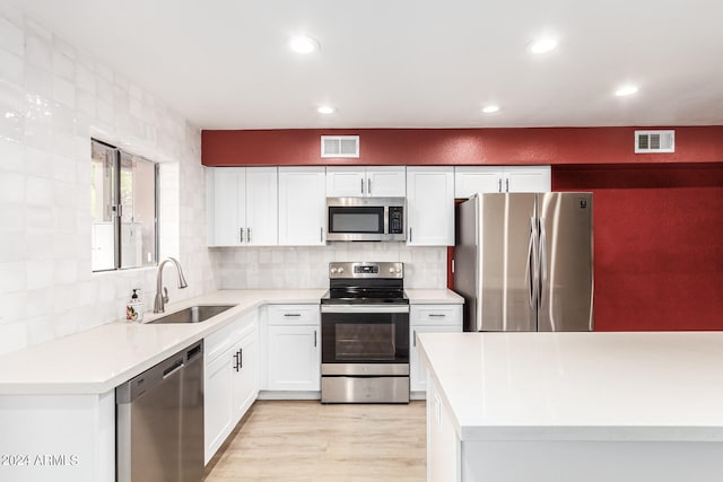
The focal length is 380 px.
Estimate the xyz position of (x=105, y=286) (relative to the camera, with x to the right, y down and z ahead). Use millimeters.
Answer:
(-1480, 261, 2227)

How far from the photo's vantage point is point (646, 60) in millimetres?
2195

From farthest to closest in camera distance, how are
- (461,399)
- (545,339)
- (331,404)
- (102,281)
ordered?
(331,404)
(102,281)
(545,339)
(461,399)

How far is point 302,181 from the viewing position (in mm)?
3627

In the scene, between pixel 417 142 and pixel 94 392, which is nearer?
pixel 94 392

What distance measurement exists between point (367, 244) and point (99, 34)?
2.62 m

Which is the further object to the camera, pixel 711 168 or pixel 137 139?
pixel 711 168

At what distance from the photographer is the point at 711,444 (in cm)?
107

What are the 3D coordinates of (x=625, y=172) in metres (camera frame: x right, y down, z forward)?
(2.60, -0.68, 3.80)

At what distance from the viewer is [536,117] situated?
3201 mm

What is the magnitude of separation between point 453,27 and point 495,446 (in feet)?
5.87

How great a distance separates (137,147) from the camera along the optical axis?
8.64 ft

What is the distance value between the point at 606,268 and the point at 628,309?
465 mm

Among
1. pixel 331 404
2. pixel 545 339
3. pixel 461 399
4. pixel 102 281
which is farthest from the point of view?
pixel 331 404

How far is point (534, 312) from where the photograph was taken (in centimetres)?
299

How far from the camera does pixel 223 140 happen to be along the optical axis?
11.6ft

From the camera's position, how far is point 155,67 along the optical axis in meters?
2.27

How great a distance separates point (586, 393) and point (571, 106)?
248 cm

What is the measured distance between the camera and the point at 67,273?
6.32 ft

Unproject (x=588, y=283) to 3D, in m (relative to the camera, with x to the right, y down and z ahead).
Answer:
(1.76, 0.33, 2.99)

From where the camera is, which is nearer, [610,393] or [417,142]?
[610,393]

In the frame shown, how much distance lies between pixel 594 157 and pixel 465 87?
1.65 metres

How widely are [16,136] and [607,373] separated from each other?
2.54 m
